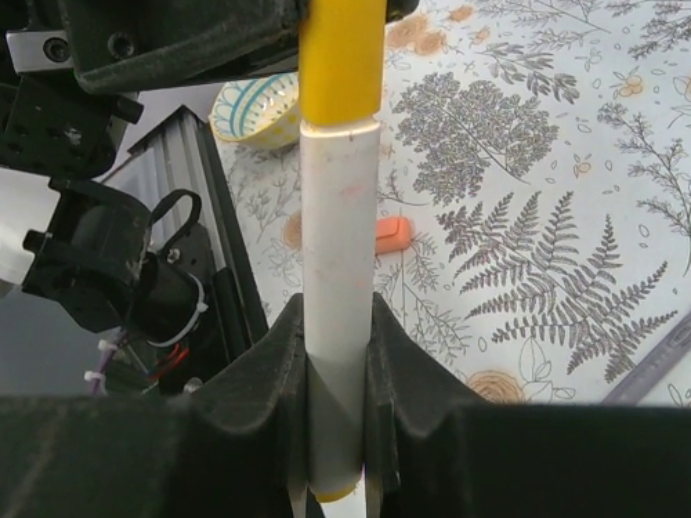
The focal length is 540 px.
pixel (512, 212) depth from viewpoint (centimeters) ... 34.8
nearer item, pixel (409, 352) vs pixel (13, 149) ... pixel (409, 352)
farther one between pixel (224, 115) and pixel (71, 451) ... pixel (224, 115)
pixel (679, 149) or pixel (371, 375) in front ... pixel (371, 375)
